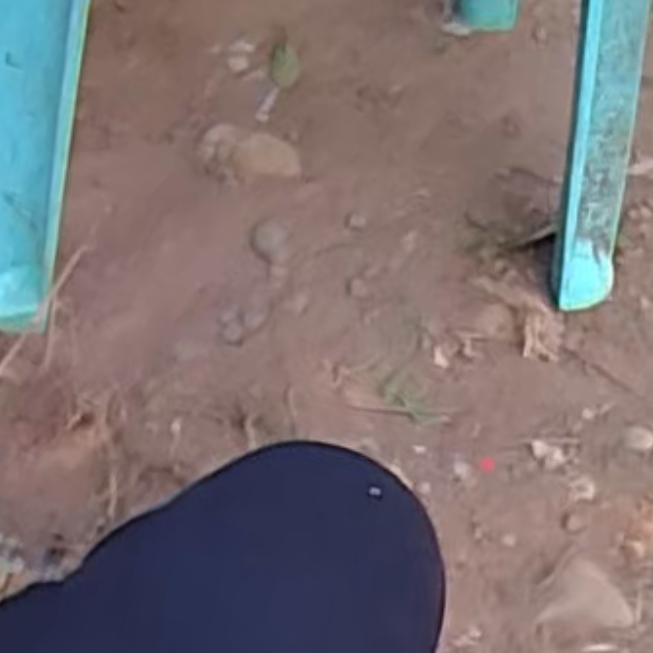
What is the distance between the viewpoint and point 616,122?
36.12 inches

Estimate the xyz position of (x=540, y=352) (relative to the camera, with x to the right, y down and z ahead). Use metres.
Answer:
(0.159, 0.019, 0.935)

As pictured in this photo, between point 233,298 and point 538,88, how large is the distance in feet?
1.375

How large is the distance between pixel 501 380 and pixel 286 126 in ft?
1.125

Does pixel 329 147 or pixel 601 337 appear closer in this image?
pixel 601 337

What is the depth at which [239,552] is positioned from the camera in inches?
18.25

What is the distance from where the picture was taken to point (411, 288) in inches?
38.19

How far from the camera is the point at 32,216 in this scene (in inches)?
35.44

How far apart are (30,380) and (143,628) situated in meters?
0.468

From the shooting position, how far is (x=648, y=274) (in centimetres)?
103.0

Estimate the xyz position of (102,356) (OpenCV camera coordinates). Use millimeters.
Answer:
(-159, 21, 906)

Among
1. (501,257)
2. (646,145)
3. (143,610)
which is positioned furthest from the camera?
(646,145)

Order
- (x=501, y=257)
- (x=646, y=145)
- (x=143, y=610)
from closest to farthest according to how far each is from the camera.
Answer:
(x=143, y=610), (x=501, y=257), (x=646, y=145)

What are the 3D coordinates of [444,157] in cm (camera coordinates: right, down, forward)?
(10.6, -15.1, 111.6)

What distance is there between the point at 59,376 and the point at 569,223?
387mm

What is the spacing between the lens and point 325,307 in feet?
3.103

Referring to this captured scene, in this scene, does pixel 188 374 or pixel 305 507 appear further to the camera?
pixel 188 374

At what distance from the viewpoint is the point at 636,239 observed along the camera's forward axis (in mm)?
1043

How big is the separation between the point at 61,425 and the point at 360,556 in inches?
16.59

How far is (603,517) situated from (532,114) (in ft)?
1.514

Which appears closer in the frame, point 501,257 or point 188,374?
point 188,374

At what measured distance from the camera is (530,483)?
0.853 meters

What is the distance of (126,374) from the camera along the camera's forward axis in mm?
878
